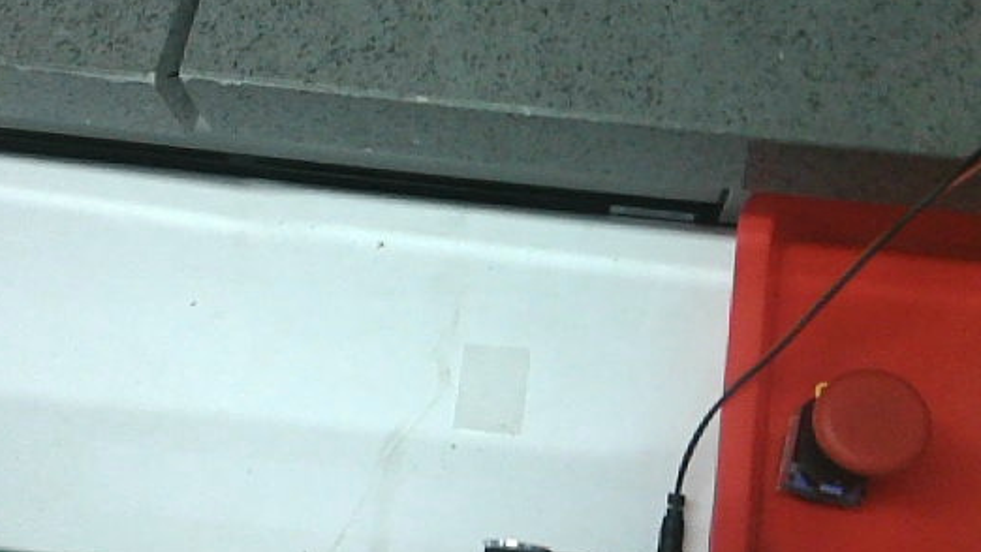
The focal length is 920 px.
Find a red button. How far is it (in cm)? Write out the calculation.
Position in the image: (869, 415)
Edges: (871, 370), (871, 475)
Size in the image = 475 - 370 = 105 px
True size ≈ 3.6 cm
Depth = focal length · true size / size in the image = 920 · 3.6 / 105 = 31.5 cm
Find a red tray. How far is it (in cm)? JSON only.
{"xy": [961, 308], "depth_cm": 40.0}
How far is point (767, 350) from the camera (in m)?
0.39
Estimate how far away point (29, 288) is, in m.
0.45
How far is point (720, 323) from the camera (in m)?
0.41
